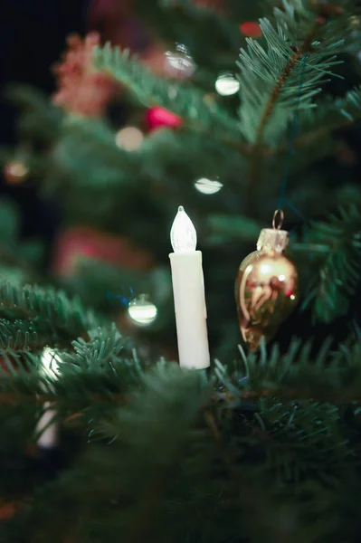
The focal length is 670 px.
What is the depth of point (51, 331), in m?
0.41
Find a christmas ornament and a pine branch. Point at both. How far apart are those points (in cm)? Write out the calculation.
Christmas ornament: pixel (266, 286), depth ≈ 40.3 cm
Pine branch: pixel (166, 92), depth ≈ 49.0 cm
Gap across the image ≈ 15.3 cm
Depth gap = 49.0 - 40.3 = 8.7 cm
Distance = √(gap across the image² + depth gap²) = √(15.3² + 8.7²) = 17.6 cm
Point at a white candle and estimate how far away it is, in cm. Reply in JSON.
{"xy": [189, 294], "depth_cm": 39.8}
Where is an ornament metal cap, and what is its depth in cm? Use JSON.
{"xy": [274, 235], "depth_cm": 41.1}
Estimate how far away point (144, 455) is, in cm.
29.6
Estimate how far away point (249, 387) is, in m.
0.35
